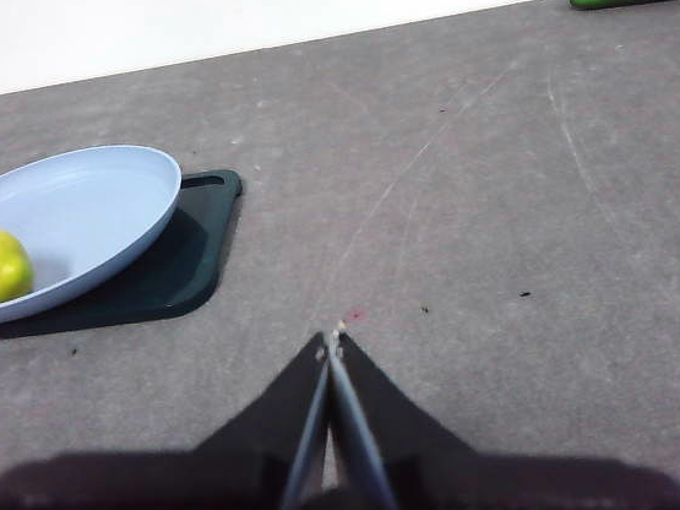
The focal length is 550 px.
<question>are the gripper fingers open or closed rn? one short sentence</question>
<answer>The gripper fingers look closed, with their tips together.</answer>
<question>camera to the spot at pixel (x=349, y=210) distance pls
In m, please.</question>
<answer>It's 0.384m away.</answer>
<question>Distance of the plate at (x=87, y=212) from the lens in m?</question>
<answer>It's roughly 0.415m from the lens.</answer>
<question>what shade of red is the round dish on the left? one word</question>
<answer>Blue</answer>
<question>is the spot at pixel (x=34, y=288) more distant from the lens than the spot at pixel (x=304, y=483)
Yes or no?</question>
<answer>Yes</answer>
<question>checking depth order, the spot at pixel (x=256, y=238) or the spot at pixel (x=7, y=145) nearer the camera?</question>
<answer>The spot at pixel (x=256, y=238) is nearer the lens.</answer>
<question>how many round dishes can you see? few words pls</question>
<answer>Just one</answer>
